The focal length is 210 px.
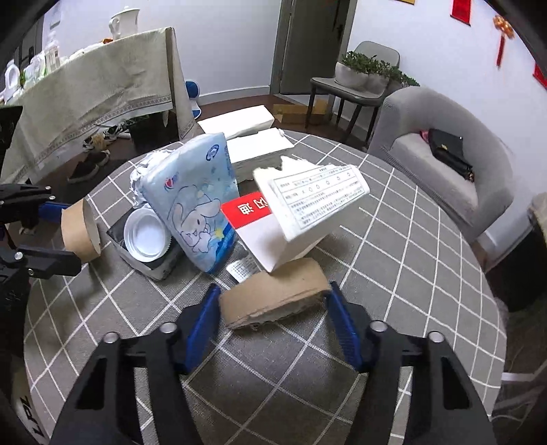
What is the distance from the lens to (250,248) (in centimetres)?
10.1

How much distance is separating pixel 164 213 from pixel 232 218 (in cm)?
3.6

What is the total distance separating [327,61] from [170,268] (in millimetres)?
2897

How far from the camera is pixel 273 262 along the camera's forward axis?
0.097 m

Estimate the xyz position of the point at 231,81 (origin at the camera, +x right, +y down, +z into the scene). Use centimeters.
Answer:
(-40.7, -147.1, 166.0)

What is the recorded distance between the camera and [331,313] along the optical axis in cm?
10.1

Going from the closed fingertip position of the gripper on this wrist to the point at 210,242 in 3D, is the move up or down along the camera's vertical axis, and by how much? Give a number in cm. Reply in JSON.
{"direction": "up", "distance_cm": 3.0}

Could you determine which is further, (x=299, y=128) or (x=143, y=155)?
(x=299, y=128)

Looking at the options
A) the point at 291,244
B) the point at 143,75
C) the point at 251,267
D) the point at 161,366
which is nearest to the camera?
the point at 161,366

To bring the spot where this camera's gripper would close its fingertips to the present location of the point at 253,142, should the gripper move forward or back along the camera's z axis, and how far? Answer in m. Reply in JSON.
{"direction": "forward", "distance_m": 0.038}

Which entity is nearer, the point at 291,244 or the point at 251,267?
the point at 291,244

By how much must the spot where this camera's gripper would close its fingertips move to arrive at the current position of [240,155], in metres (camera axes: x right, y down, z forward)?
(-0.026, -0.095, 0.024)

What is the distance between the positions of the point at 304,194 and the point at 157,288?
0.109m

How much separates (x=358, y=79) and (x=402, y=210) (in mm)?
1228

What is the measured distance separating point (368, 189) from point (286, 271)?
0.224 ft

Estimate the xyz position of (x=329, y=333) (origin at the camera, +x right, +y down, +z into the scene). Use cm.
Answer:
(3.4, 6.3, 11.5)

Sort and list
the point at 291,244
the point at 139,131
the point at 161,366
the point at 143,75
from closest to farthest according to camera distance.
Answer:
the point at 161,366 < the point at 291,244 < the point at 143,75 < the point at 139,131

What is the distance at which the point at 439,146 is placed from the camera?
703 mm

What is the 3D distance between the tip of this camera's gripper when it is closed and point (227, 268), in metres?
0.033

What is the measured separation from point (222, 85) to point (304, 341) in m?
2.182

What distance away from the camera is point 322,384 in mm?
95

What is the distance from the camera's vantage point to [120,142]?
1.193m

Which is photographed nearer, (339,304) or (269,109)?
(339,304)

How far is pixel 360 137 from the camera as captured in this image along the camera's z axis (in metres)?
1.448

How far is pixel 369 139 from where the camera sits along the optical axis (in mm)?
1356

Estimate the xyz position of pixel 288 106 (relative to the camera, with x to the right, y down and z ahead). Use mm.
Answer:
(131, -1027, 1520)

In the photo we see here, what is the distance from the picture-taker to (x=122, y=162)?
1033 mm
